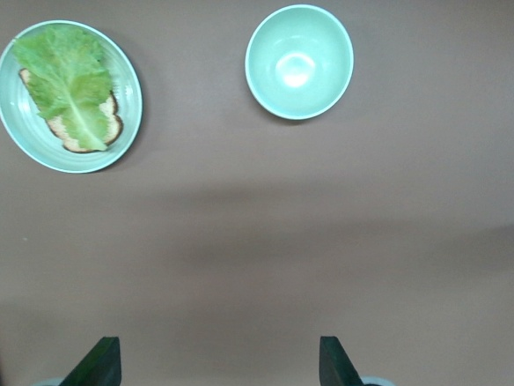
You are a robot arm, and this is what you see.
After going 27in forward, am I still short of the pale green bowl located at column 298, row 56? No
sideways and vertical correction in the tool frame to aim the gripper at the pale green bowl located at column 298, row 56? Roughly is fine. 3in right, 10in up
